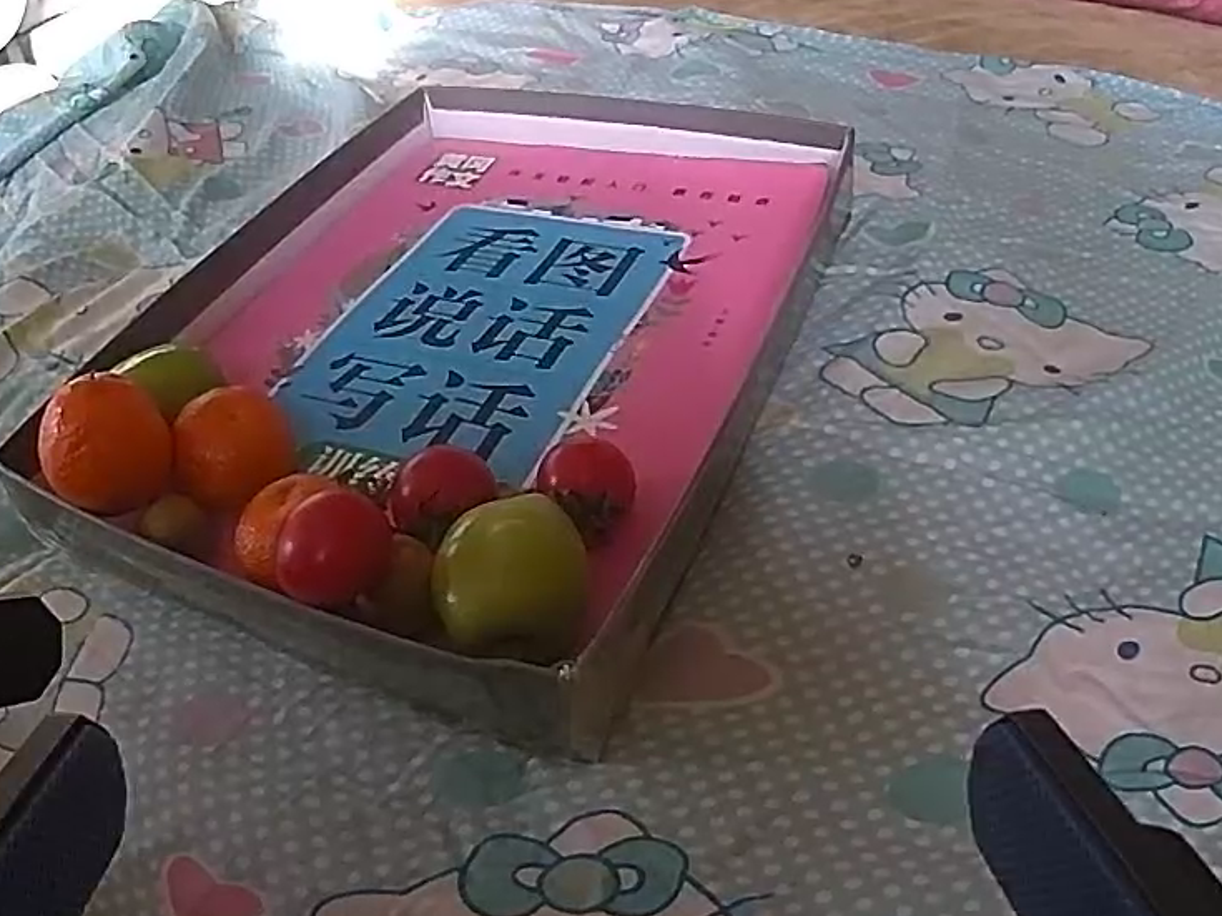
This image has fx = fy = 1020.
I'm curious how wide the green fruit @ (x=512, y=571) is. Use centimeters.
3.8cm

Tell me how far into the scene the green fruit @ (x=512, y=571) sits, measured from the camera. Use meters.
0.244m

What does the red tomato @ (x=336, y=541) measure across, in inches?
1.2in

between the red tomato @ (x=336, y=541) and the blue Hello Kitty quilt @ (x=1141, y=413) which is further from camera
The blue Hello Kitty quilt

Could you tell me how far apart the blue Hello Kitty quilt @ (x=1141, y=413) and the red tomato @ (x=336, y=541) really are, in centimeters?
27.0cm

